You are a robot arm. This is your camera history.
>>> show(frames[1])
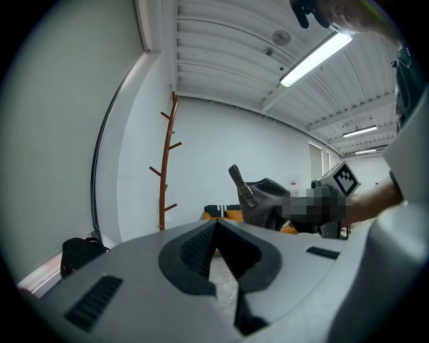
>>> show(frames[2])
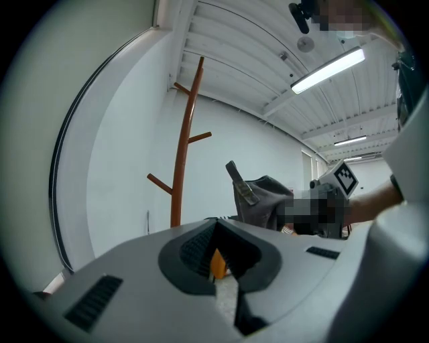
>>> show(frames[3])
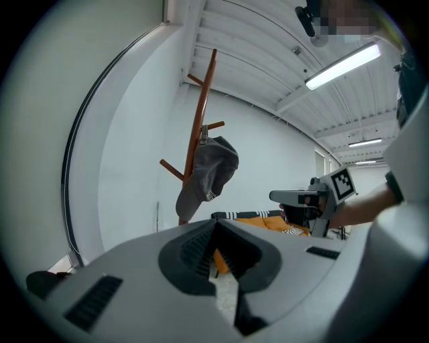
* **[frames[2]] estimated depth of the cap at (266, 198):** 16.2cm.
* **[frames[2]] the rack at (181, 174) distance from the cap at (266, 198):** 23.1cm.
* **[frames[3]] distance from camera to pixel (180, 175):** 29.2cm.
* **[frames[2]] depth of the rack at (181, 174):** 29.2cm.
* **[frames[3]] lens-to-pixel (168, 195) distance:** 121.0cm.
